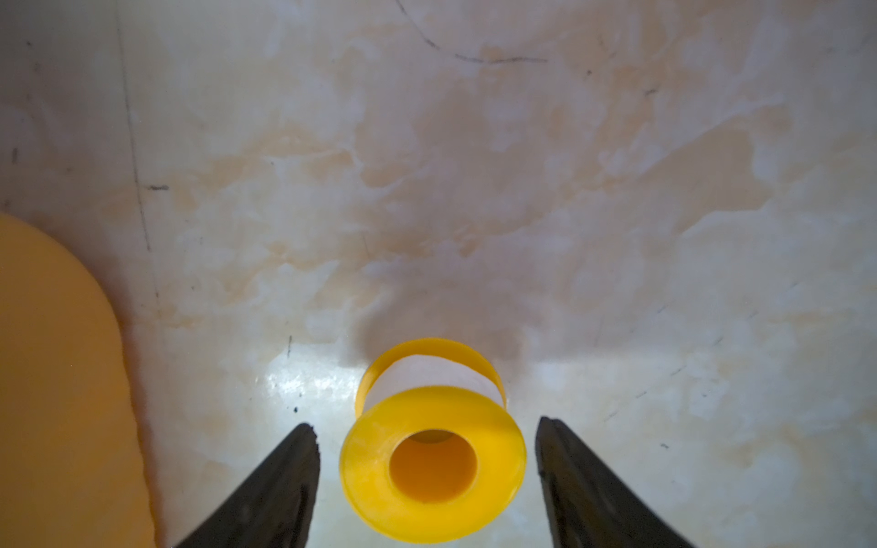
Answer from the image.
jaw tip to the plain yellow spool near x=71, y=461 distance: 4.0 in
